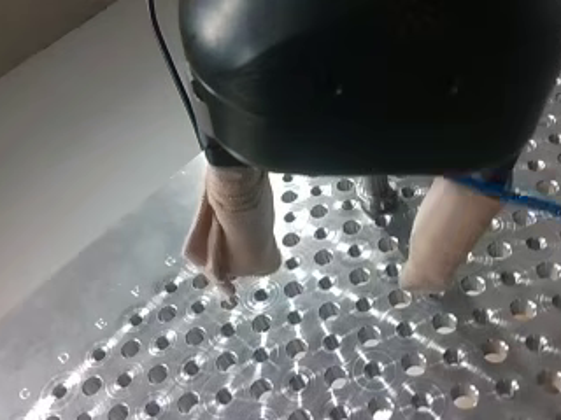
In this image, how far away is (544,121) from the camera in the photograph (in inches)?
9.81

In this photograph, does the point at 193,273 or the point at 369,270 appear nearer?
the point at 369,270

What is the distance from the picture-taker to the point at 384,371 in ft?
0.613

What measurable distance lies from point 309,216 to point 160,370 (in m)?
0.093

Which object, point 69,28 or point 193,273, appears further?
point 69,28

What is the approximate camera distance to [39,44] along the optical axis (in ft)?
7.479

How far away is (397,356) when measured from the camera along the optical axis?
0.190 m

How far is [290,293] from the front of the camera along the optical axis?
0.730 feet

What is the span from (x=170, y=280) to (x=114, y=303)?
0.088ft

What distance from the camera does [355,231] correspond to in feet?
0.774

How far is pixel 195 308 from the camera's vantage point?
23.1 cm

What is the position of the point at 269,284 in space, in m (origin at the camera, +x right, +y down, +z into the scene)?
(-0.005, 0.032, 0.229)

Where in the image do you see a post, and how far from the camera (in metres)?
[381,193], 0.235 metres

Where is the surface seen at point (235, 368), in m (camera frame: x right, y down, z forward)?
(-0.017, 0.061, 0.205)

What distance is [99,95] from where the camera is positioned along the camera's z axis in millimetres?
1866

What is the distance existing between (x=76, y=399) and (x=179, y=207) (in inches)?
4.10

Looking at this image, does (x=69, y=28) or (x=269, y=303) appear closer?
(x=269, y=303)

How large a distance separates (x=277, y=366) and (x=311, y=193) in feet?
0.300
